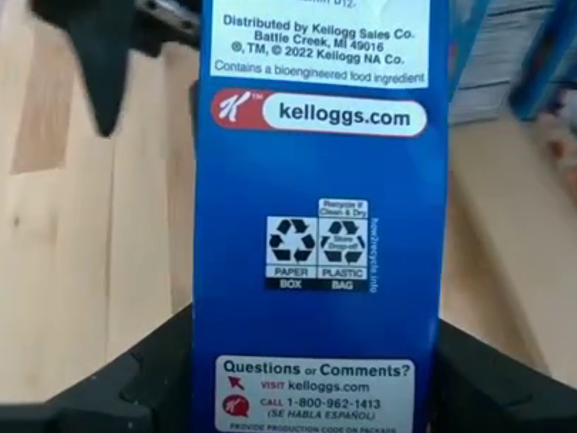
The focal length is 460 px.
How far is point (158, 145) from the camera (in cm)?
38.9
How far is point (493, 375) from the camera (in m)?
0.067
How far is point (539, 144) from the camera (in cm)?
29.8
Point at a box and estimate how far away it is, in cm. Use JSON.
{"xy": [322, 104], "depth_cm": 7.1}
